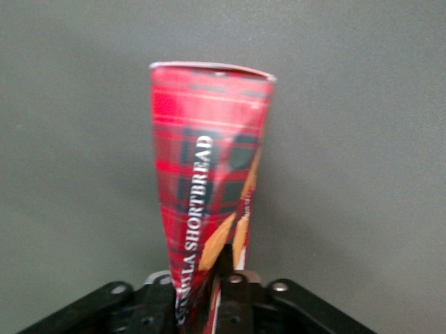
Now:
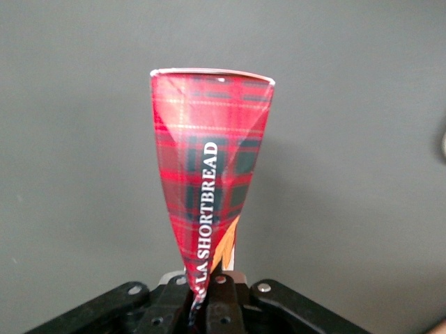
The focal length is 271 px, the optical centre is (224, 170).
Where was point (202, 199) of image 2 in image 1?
moved
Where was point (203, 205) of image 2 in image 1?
moved
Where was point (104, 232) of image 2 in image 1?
[93, 161]
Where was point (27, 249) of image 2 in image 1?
out of view
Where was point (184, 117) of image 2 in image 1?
moved
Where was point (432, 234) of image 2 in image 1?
out of view
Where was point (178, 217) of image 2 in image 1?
moved
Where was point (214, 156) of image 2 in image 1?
moved
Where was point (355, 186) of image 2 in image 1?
out of view
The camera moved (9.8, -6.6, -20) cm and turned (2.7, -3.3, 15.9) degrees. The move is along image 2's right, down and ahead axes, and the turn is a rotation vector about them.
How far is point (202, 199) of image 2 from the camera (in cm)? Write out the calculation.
Match in image 1: it moved, so can't triangulate
Estimated depth ≈ 9.5 cm
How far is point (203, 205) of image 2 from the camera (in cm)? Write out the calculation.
Match in image 1: it moved, so can't triangulate
Estimated depth ≈ 9.5 cm
